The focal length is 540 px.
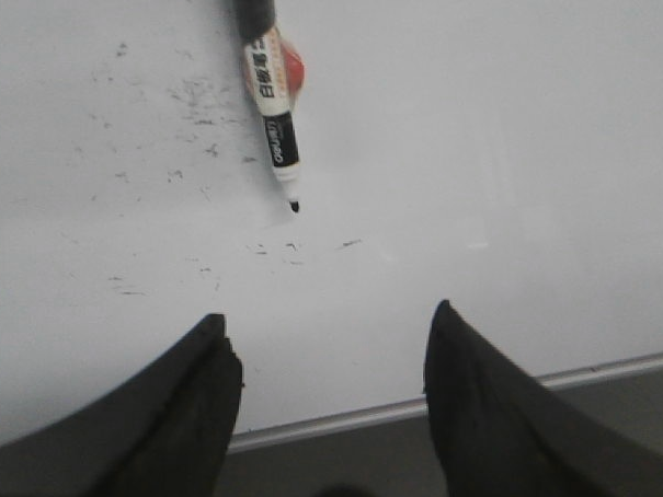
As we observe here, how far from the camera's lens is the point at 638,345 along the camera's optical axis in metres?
0.393

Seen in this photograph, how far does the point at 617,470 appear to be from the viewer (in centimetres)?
6.1

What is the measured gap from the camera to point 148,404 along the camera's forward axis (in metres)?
0.075

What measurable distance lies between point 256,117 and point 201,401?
0.215 m

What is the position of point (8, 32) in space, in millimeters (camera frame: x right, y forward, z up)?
(-147, 247, 99)

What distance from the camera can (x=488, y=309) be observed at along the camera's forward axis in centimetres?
36.9

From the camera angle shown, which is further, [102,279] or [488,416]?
[102,279]

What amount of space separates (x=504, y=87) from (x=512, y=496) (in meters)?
0.256

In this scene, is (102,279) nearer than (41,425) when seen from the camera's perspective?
Yes

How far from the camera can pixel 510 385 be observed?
0.276 ft

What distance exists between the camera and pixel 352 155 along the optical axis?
29.9 cm

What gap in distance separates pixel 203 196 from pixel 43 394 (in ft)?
0.607

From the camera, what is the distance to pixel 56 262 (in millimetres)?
314

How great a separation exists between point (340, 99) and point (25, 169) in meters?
0.167

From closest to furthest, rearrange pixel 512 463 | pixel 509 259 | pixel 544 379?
pixel 512 463
pixel 509 259
pixel 544 379

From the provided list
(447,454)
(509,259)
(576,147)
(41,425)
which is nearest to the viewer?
(447,454)

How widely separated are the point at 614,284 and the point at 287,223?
8.80 inches

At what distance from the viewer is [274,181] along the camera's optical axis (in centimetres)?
30.2

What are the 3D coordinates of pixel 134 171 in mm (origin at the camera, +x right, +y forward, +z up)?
(-106, 290, 41)

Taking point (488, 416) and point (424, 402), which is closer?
point (488, 416)

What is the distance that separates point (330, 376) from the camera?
1.267 ft

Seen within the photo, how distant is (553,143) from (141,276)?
25.3 centimetres

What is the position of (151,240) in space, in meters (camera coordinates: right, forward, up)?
(-0.104, 0.313, 0.005)
